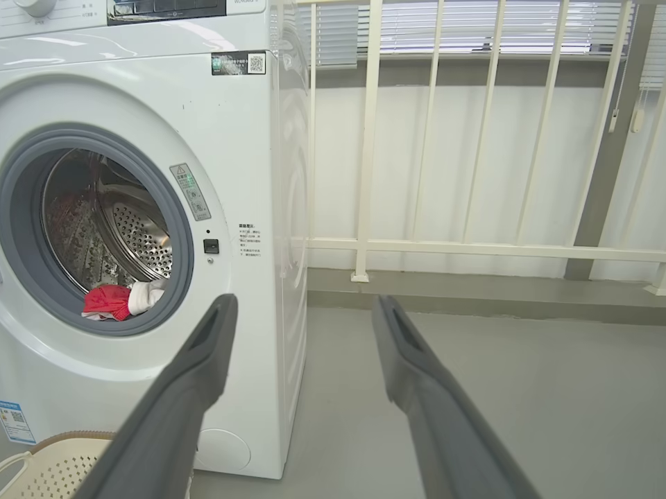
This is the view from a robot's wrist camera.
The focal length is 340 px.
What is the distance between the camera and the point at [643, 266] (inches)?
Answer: approximately 59.8 in
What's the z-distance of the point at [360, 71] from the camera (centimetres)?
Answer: approximately 135.0 cm
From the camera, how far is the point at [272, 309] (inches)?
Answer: approximately 19.1 in
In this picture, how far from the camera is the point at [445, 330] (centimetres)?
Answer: approximately 123.2 cm
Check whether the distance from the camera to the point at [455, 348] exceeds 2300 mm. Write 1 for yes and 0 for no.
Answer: 0
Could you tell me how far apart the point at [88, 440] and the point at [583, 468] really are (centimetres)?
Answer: approximately 95.0 cm
